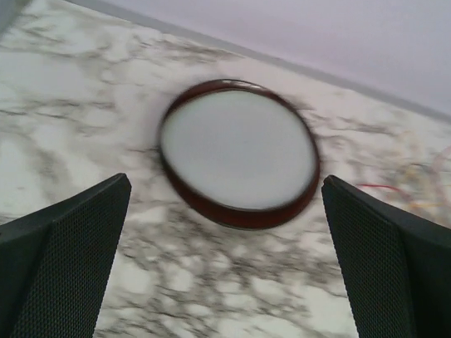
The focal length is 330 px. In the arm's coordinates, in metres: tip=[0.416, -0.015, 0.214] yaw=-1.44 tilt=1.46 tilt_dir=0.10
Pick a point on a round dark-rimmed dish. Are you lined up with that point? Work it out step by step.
Round dark-rimmed dish: pixel (223, 213)
Going straight down, the gripper lands at: (162, 269)
Gap right in the image ≈ 0.054 m
Gap up in the image ≈ 0.052 m
Image right, in the arm's axes = (cos(yaw), sin(yaw)) = (cos(-1.44), sin(-1.44)) = (0.130, -0.991)
Image up, in the arm's axes = (-sin(yaw), cos(yaw)) = (0.991, 0.130)
Move = gap right * image right + gap up * image up = 0.054 * (0.130, -0.991) + 0.052 * (0.991, 0.130) = (0.059, -0.047) m
Target = tip + move = (0.416, -0.015) + (0.059, -0.047) = (0.475, -0.062) m
Length of the move = sqrt(0.059^2 + (-0.047)^2) = 0.075 m
Lined up (within 0.02 m)? 0.075 >= 0.02, so no
